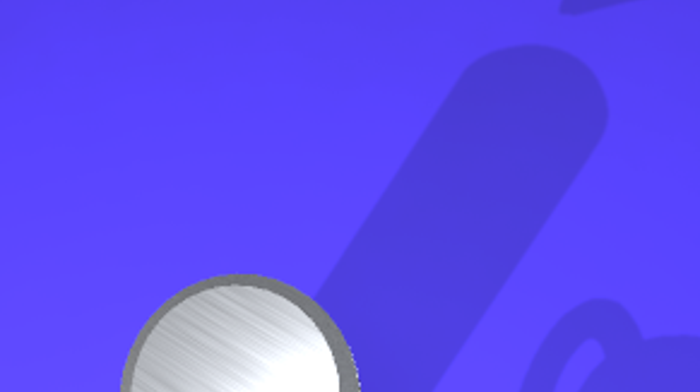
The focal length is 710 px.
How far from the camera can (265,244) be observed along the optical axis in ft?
1.02

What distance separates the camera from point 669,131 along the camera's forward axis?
1.065ft

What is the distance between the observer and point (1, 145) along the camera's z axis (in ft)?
1.10

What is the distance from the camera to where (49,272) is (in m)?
0.31

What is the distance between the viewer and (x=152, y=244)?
31.1 centimetres
